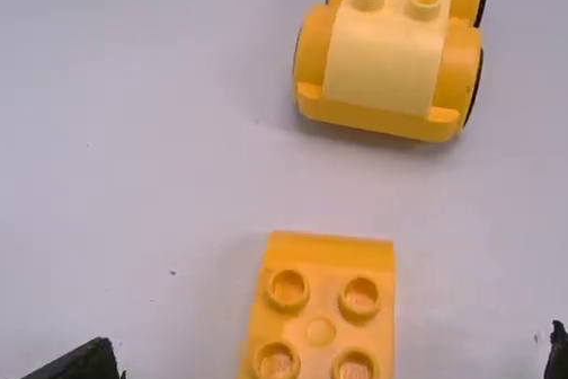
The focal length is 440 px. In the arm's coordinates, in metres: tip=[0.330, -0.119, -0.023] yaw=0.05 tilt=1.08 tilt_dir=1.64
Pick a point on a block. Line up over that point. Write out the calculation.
Block: pixel (321, 337)
Going straight down, the gripper lands at: (333, 360)
Gap right in the picture ≈ -0.002 m
Gap up in the picture ≈ 0.002 m
Picture right, in the arm's axes = (cos(yaw), sin(yaw)) = (cos(0.05), sin(0.05)) = (0.999, 0.050)
Picture up, in the arm's axes = (-sin(yaw), cos(yaw)) = (-0.050, 0.999)
Move = gap right × picture right + gap up × picture up = -0.002 × (0.999, 0.050) + 0.002 × (-0.050, 0.999) = (-0.002, 0.002) m
Goal = tip + move = (0.330, -0.119) + (-0.002, 0.002) = (0.328, -0.117) m
Length of the move = √((-0.002)² + 0.002²) = 0.003 m
Lined up before moving (within 0.02 m)? 0.003 < 0.02, so yes
